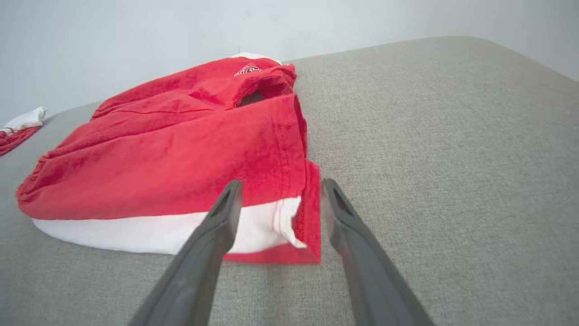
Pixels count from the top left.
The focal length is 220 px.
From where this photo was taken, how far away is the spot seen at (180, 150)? 19.6 cm
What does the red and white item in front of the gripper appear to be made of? Fabric.
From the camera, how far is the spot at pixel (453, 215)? 14.5 cm
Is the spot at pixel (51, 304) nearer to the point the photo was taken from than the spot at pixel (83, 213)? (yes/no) Yes
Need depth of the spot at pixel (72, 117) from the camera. 41.4 cm
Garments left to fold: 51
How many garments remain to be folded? There are 51 garments left to fold.
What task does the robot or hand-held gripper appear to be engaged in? The gripper appears to be handling or folding a garment laid on a flat surface.
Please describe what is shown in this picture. Two dark gripper fingers are positioned over a partly folded red and white garment on a grey surface, with another piece of red and white cloth at the left edge and a pale wall behind.
